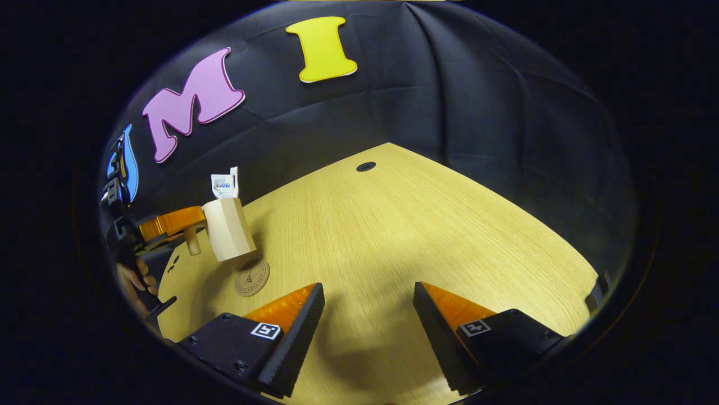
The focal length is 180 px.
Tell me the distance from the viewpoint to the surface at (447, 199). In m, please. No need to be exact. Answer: 0.26 m
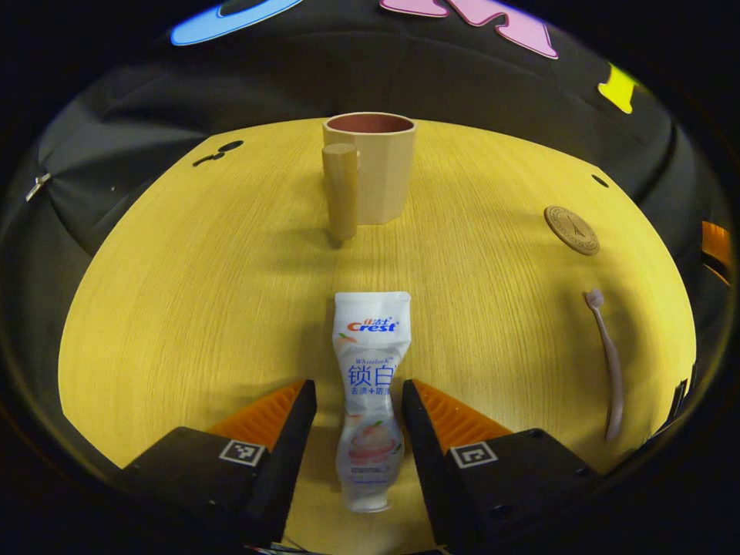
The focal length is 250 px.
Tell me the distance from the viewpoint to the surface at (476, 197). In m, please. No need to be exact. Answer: 0.25 m
